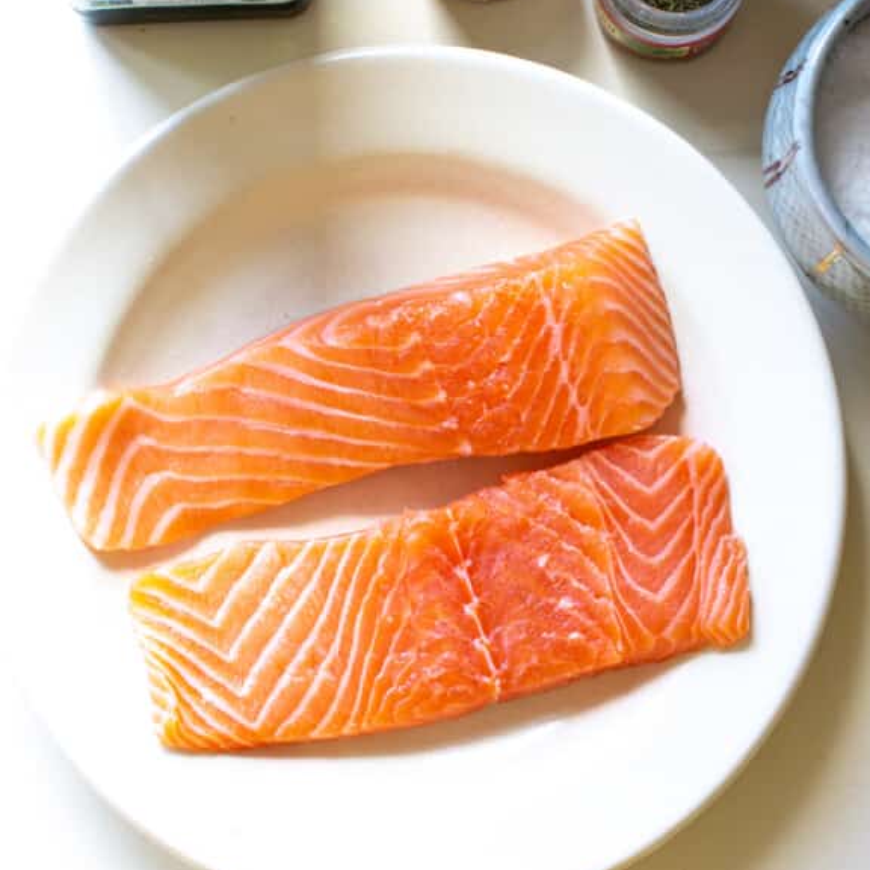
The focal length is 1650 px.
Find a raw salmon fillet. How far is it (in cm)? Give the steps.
Position in the image: (379, 394)
Opposite edges: (59, 488), (666, 311)
Size in pixels = sqrt((666 - 59)**2 + (488 - 311)**2) = 632 px
Physical size ~ 18.7 cm
Distance from the camera = focal length * physical size / size in pixels = 1650 * 18.7 / 632 = 48.8 cm
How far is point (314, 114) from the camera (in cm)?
50.1
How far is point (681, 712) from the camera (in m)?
0.48
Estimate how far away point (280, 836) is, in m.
0.47
